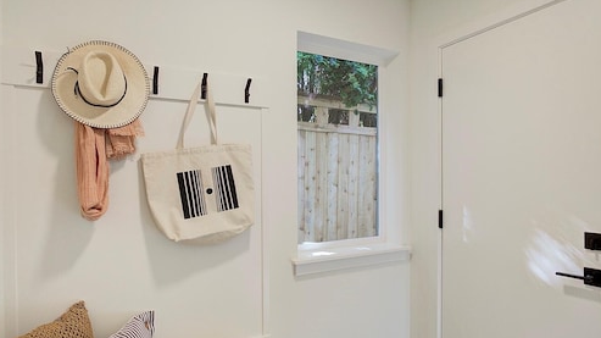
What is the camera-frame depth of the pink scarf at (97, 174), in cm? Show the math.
Opposite edges: (95, 128), (95, 220)
Real span across the view ≈ 34.5 cm
Span in pixels = 220 - 128 = 92 px
Focal length ≈ 330 px
Depth = focal length × real span / span in pixels = 330 × 34.5 / 92 = 123.8 cm
